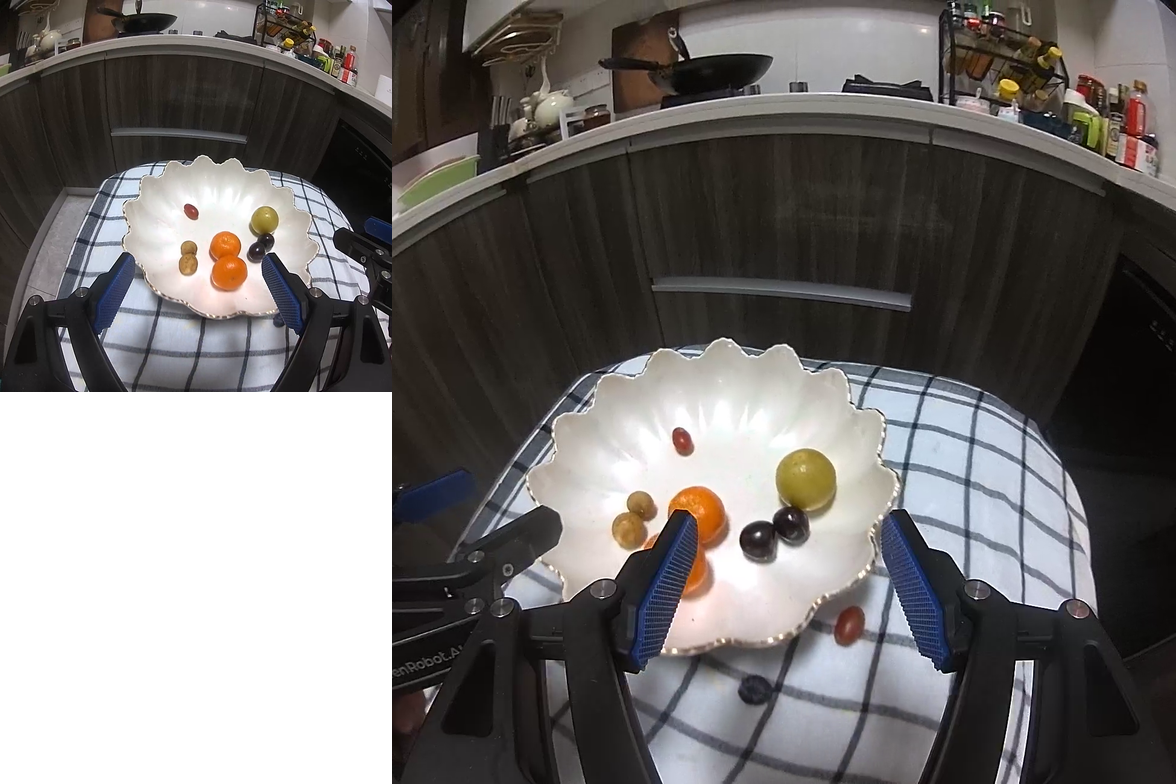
Where along the depth axis is the blue-checked white cloth at column 104, row 217, counting from the camera (mm)? A rough figure will do.
Answer: 294 millimeters
Where along the depth axis is the scalloped white ceramic bowl at column 288, row 196, counting from the camera (mm)? A rough figure will do.
Answer: 301 millimeters
Where along the depth axis is the yellow-green round plum at column 264, row 219, counting from the camera (mm)? A rough figure will do.
Answer: 276 millimeters
Where along the depth axis is the spot at pixel column 46, row 175, counting from the camera (mm)? A rough figure will do.
Answer: 715 millimeters
Where along the depth axis is the small red grape tomato at column 190, row 211, counting from the camera (mm)? A rough figure will do.
Answer: 308 millimeters
